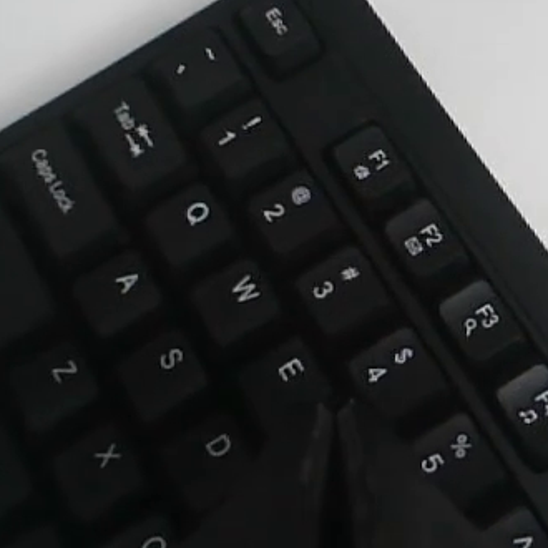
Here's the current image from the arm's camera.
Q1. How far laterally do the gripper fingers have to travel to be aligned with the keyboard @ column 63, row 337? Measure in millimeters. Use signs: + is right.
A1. -51

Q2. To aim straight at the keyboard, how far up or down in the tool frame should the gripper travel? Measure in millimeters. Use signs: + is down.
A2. -7

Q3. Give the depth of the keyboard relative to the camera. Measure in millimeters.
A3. 159

